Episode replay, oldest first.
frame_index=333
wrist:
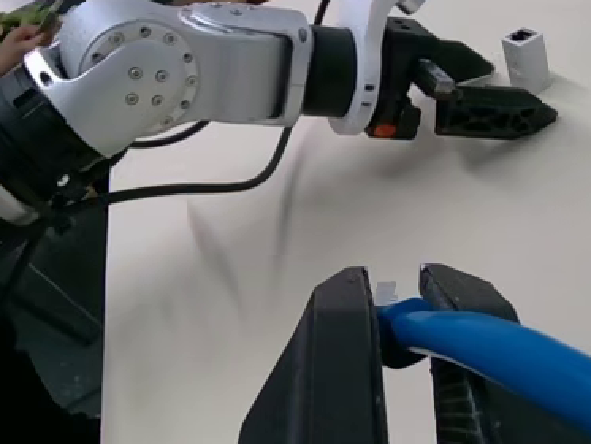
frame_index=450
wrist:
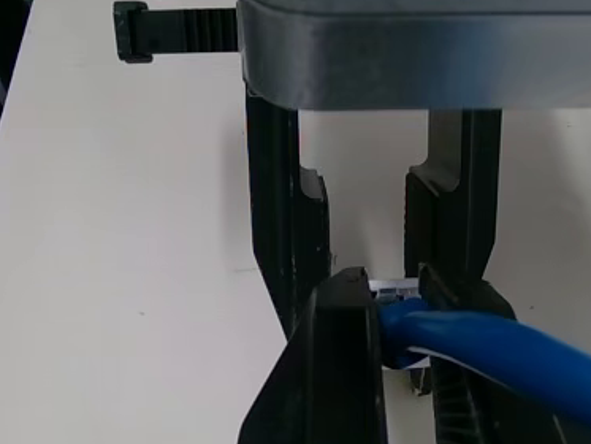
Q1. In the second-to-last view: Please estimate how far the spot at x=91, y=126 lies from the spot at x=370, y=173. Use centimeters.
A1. Close to 15.9 cm.

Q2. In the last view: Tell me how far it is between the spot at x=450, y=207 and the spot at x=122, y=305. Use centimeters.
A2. It comes to 9.2 cm.

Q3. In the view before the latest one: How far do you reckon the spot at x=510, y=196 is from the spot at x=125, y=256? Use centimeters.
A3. Roughly 23.7 cm in a straight line.

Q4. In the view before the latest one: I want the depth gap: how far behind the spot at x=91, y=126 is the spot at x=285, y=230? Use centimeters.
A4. 7.1 cm, approximately.

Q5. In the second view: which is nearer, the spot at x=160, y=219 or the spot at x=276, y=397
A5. It looks like the spot at x=276, y=397 is nearer.

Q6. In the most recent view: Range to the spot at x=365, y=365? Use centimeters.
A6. I'd estimate 7.0 cm.

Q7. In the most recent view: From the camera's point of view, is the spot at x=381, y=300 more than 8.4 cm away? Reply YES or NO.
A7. YES.

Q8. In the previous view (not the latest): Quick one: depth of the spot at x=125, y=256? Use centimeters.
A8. About 40.0 cm from the camera.

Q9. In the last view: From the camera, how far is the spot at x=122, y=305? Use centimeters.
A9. Depth: 16.7 cm.

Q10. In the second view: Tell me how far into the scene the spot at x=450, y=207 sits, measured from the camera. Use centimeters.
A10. 12.2 cm from the camera.

